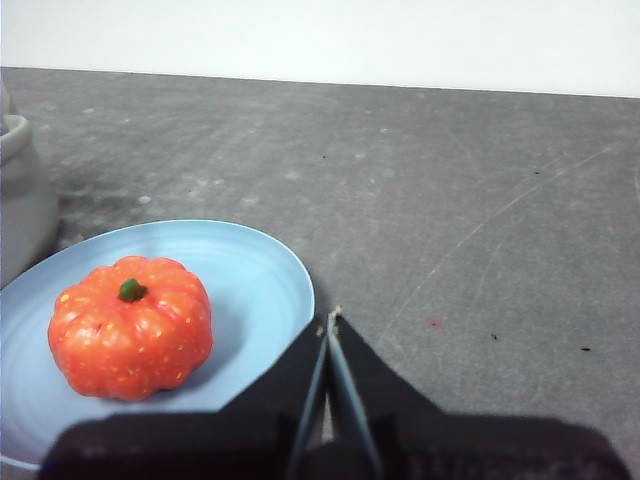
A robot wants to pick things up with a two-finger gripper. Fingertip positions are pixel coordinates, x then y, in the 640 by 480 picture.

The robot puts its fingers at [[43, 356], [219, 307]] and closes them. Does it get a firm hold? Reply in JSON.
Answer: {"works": true}

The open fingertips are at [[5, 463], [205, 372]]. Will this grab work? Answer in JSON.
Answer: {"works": false, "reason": "slips"}

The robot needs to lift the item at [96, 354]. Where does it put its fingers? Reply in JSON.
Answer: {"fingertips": [[44, 361], [216, 297]]}

